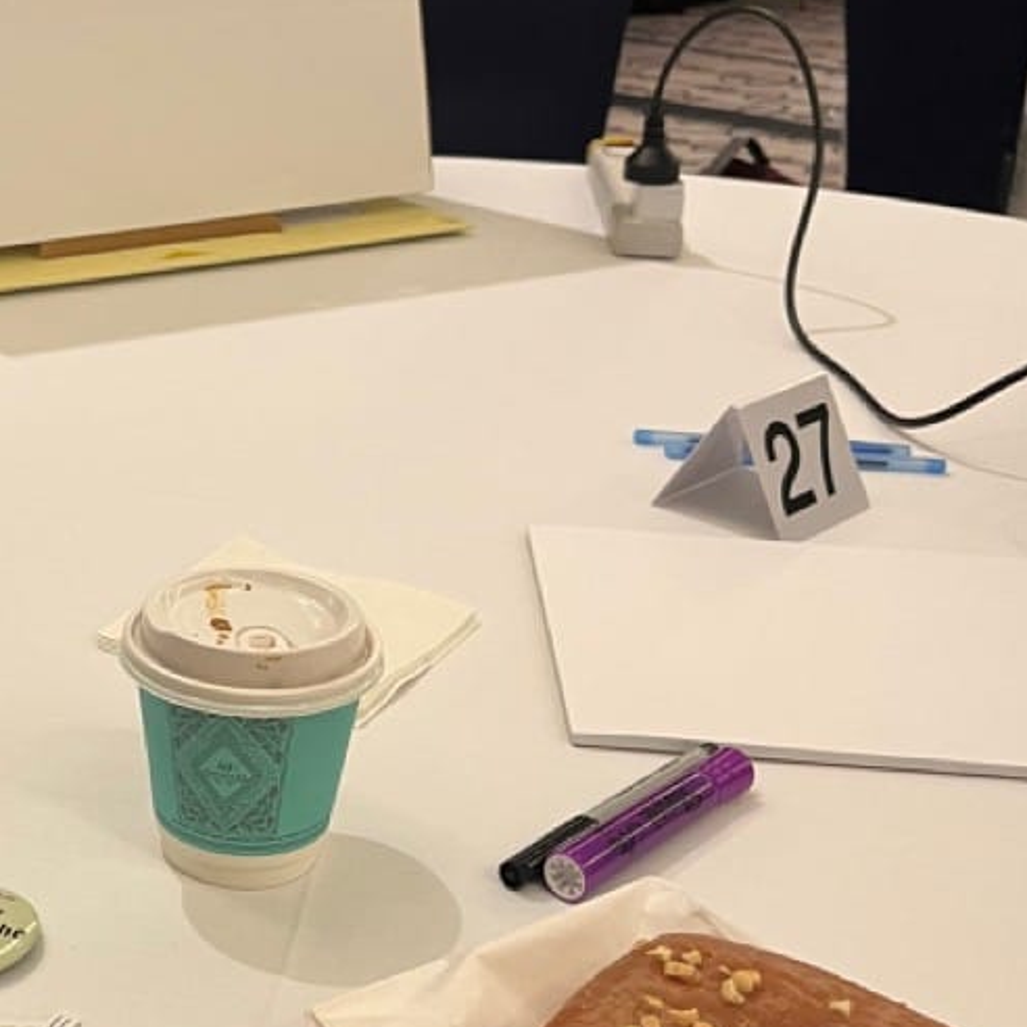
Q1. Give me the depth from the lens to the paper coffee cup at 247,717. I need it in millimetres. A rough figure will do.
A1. approximately 862 mm

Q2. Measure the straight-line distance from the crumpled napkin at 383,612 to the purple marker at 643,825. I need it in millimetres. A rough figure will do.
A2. approximately 178 mm

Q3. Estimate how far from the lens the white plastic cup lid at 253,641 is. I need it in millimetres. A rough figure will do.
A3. approximately 875 mm

